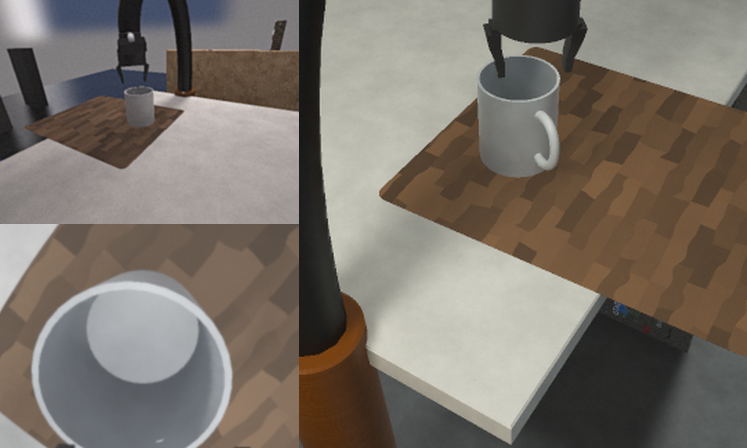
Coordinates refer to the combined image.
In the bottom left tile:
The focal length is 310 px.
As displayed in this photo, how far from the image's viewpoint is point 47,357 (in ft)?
0.45

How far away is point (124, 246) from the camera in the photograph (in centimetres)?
20.8

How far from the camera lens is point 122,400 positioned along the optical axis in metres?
0.20

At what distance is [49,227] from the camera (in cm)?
20.6

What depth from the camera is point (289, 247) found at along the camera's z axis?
0.666 ft

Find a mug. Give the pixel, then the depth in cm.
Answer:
(133,372), 22.7 cm

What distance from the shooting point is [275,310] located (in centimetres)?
21.5

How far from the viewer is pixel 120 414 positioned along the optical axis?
0.18 metres
